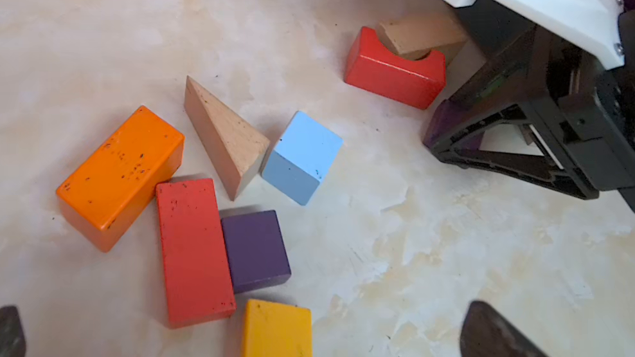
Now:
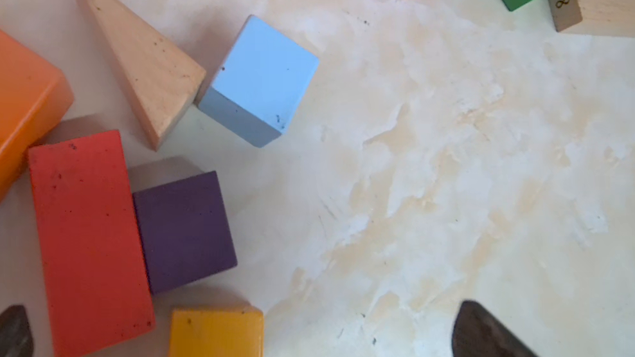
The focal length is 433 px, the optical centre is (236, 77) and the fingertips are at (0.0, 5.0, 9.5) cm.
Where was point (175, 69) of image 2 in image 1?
[251, 137]
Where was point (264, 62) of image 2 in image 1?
[307, 137]
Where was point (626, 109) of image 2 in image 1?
[597, 205]
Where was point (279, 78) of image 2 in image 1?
[318, 148]
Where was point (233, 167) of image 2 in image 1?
[286, 218]
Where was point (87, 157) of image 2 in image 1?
[193, 192]
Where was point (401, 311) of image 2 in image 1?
[419, 338]
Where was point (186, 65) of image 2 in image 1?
[258, 136]
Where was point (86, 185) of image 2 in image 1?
[192, 209]
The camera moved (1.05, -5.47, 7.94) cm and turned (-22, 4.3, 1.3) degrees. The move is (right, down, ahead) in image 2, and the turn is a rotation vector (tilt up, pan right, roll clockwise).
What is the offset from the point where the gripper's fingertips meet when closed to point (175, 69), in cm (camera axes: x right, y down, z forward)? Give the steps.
Match in image 1: (251, 137)
Lens distortion: small
Corrected for the turn = (251, 137) rotated by (22, -4.3, -1.3) degrees = (218, -32)
Disparity in y = -32 − 69 = -101 px
Pixels from centre = -32 − 77 = -109 px
Depth = (focal length × move down − pixels from centre × move ahead) ÷ disparity = (433 × (-5.47) − (-109) × 7.94) ÷ (-101) = (-2368.51 − (-865.46)) ÷ (-101) = -1503.05 ÷ (-101) = 14.9 cm
Right of the camera = (x − centre x) × depth ÷ focal length = (175 − 236) × 14.9 ÷ 433 = -2.1 cm
Down from the camera = (y − centre y) × depth ÷ focal length = (69 − 77) × 14.9 ÷ 433 = -0.3 cm
Offset = (right, down, depth) − fingertips = (-2.1, -0.3, 14.9) − (0.0, 5.0, 9.5) = (-2.1, -5.3, 5.4) cm
Is that point where the fingertips would close? no
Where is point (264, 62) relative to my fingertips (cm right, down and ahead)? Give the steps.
Match in image 1: (307, 137)
Lens distortion: small
Corrected for the turn = (307, 137) rotated by (22, -4.3, -1.3) degrees = (274, -33)
Disparity in y = -33 − 62 = -95 px
Pixels from centre = -33 − 77 = -110 px
Depth = (focal length × move down − pixels from centre × move ahead) ÷ disparity = (433 × (-5.47) − (-110) × 7.94) ÷ (-95) = (-2368.51 − (-873.4)) ÷ (-95) = -1495.11 ÷ (-95) = 15.7 cm
Right of the camera = (x − centre x) × depth ÷ focal length = (264 − 236) × 15.7 ÷ 433 = 1.0 cm
Down from the camera = (y − centre y) × depth ÷ focal length = (62 − 77) × 15.7 ÷ 433 = -0.5 cm
Offset = (right, down, depth) − fingertips = (1.0, -0.5, 15.7) − (0.0, 5.0, 9.5) = (1.0, -5.5, 6.2) cm
Is that point where the fingertips would close? no
